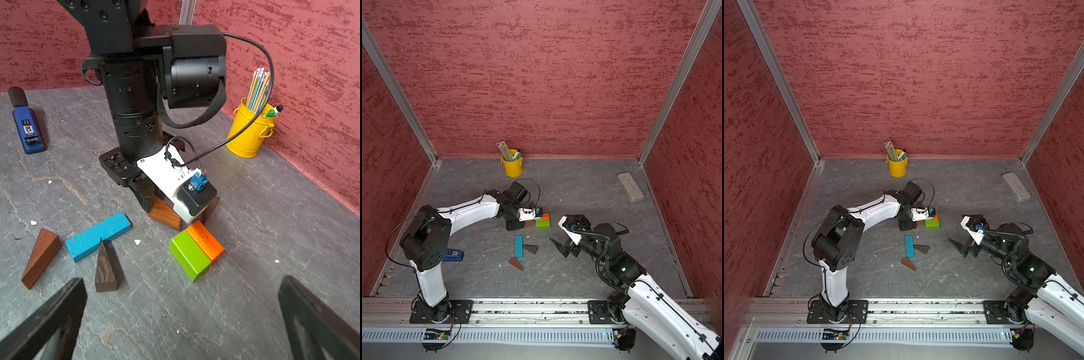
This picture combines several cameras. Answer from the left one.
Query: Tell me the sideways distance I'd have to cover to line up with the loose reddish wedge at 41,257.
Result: Left: 6.8 in.
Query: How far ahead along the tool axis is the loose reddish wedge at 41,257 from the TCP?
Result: Approximately 4.7 in.
